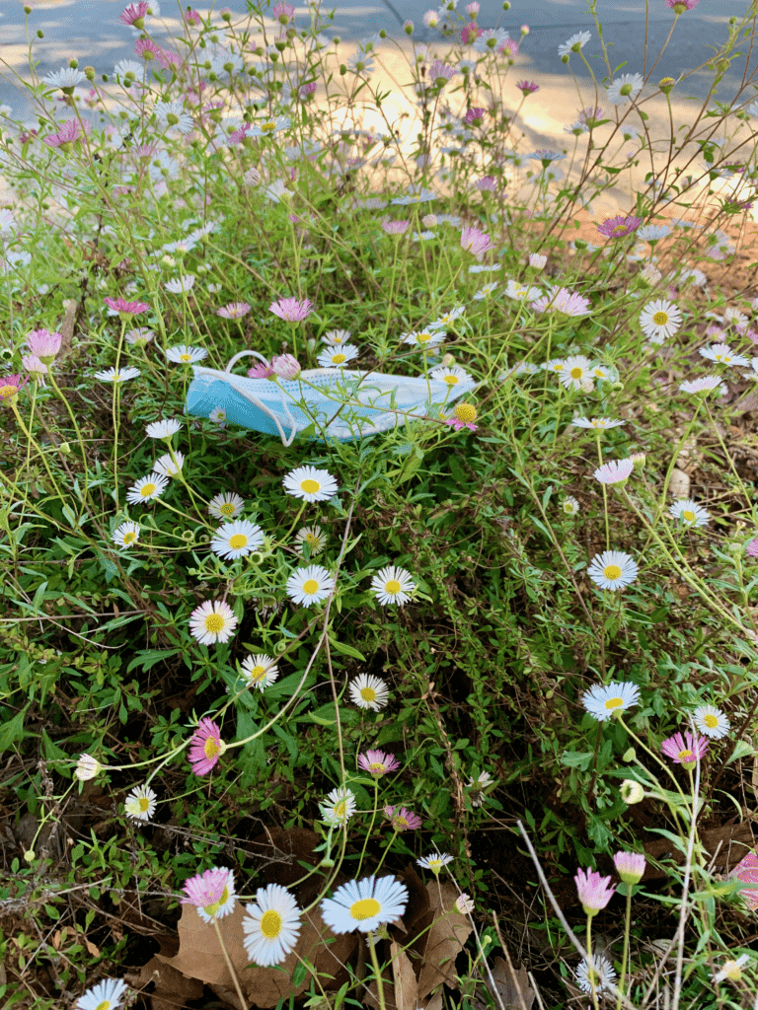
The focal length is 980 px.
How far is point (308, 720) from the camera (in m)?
0.352
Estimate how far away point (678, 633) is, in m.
0.376
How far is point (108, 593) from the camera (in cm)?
37.9
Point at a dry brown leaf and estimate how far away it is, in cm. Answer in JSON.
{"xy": [443, 938], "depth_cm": 32.7}
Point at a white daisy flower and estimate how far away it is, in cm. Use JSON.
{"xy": [365, 905], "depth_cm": 26.8}
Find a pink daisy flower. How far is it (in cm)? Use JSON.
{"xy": [205, 747], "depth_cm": 29.6}
